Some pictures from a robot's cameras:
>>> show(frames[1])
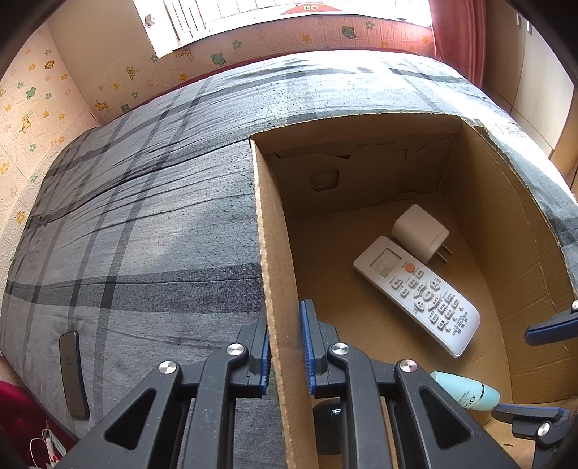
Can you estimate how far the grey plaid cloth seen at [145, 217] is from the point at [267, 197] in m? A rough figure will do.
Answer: Best guess: 0.28 meters.
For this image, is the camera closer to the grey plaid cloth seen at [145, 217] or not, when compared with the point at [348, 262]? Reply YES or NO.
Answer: NO
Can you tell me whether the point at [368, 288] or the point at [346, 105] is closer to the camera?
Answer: The point at [368, 288] is the nearer one.
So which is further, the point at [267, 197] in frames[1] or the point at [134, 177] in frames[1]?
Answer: It would be the point at [134, 177] in frames[1].
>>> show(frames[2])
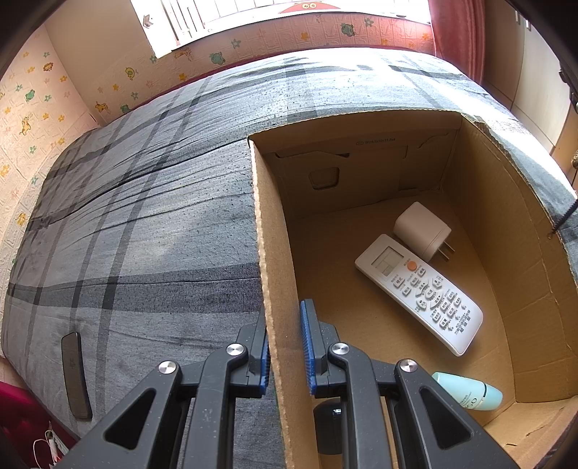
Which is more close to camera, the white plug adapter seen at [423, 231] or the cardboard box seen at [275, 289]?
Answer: I'd say the cardboard box.
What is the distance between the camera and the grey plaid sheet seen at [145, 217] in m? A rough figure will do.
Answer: Roughly 0.32 meters.
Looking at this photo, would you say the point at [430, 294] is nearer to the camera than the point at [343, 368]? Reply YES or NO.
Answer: NO
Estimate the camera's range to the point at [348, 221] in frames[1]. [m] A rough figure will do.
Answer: I'd say 0.23 meters.
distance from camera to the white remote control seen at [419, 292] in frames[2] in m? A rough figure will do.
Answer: About 0.16 meters from the camera.
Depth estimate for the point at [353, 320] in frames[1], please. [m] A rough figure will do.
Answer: Looks like 0.18 meters.
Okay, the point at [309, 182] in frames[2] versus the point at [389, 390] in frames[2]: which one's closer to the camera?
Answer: Looks like the point at [389, 390] in frames[2].
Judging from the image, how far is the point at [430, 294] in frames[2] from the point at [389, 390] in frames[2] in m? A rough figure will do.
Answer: They're about 0.12 meters apart.
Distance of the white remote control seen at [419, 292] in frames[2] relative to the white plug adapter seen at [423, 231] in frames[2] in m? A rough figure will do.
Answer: Close to 0.06 meters.
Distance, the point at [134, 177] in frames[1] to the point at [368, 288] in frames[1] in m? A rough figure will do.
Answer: Roughly 0.50 meters.
